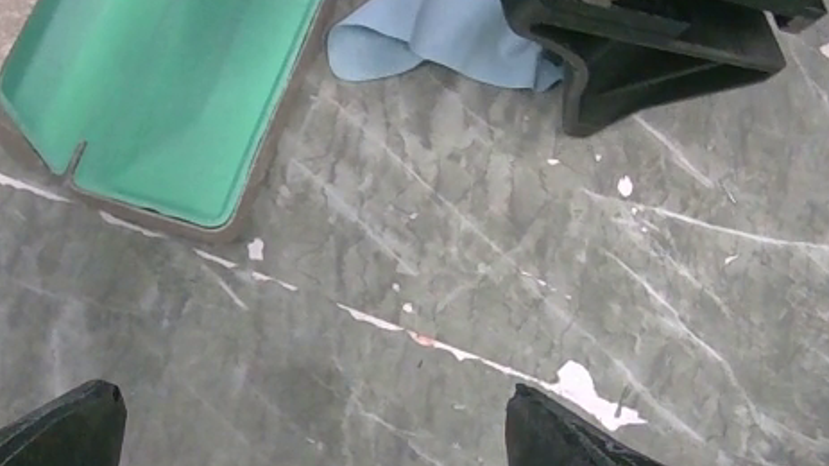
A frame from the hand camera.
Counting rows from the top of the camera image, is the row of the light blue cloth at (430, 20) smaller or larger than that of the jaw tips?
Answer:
smaller
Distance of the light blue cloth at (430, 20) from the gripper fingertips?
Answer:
8.6 inches
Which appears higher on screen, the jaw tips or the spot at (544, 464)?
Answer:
the jaw tips
